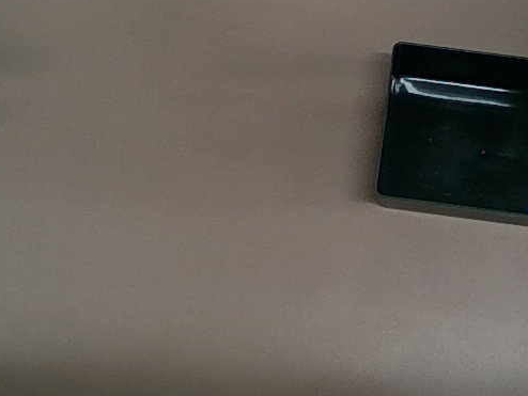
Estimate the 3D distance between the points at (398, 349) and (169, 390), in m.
0.33
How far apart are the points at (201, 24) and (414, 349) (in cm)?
62.7
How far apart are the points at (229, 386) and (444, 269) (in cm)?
35.4
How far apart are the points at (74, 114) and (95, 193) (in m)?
0.14
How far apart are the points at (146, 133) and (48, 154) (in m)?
0.16
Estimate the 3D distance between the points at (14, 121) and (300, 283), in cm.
53.2
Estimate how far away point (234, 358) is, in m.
1.00
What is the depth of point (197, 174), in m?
1.09
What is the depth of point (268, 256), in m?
1.05
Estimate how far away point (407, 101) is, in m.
1.13
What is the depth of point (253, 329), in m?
1.02
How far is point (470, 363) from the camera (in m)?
1.00
